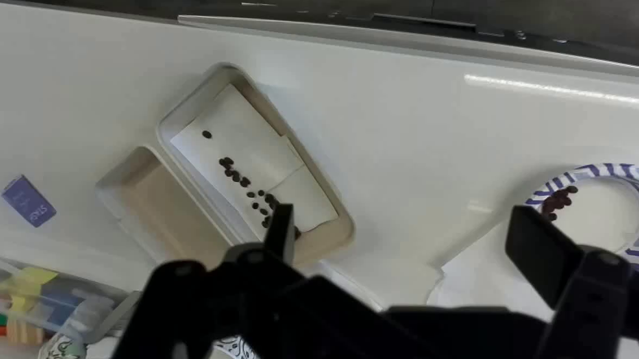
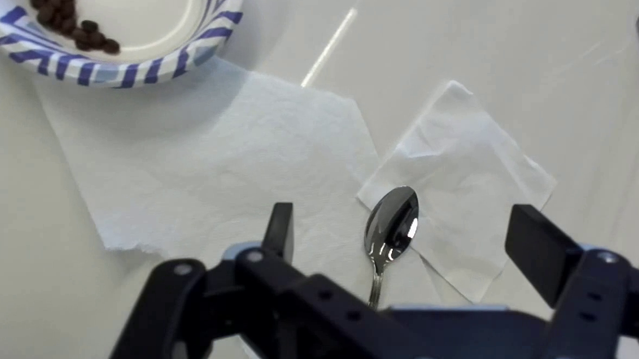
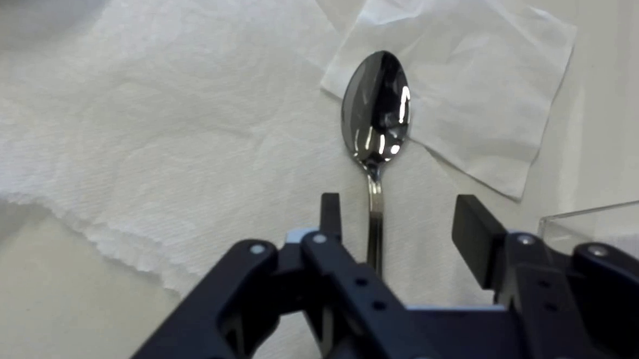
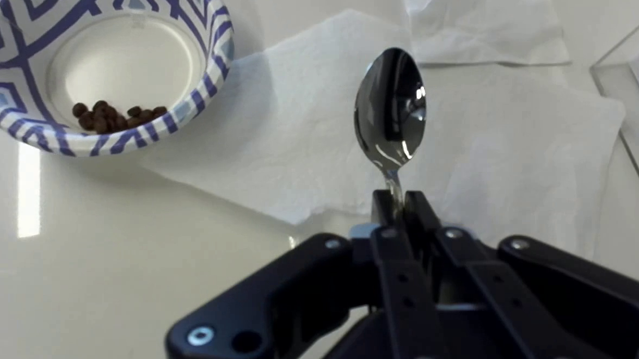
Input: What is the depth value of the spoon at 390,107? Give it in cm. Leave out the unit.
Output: 17.6
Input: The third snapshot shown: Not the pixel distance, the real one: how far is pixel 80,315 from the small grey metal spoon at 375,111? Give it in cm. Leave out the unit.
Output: 15.2
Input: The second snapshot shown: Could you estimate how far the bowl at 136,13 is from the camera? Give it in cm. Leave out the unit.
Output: 24.9
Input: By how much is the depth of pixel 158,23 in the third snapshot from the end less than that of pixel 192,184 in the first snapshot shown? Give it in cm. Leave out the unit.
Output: 25.5
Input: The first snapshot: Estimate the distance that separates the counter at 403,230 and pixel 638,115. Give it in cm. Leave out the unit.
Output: 25.5
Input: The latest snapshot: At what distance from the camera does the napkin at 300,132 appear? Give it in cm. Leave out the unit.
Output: 26.8
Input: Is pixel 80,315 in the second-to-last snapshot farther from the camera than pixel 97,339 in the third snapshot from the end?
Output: No
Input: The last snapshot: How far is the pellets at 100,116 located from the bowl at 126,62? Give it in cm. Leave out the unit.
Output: 4.6
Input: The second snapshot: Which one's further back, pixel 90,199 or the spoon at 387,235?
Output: spoon at 387,235
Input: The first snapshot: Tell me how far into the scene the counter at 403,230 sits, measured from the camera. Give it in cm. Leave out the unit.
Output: 48.0
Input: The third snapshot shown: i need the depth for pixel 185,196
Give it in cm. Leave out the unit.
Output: 17.6
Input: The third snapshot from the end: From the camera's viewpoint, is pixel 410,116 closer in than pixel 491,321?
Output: No
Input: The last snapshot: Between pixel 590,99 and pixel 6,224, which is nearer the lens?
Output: pixel 6,224
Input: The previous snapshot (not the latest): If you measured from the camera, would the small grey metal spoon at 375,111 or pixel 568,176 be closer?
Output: small grey metal spoon at 375,111
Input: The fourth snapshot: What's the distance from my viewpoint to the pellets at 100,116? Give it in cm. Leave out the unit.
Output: 25.5
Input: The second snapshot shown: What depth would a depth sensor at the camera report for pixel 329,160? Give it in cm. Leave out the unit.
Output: 27.4
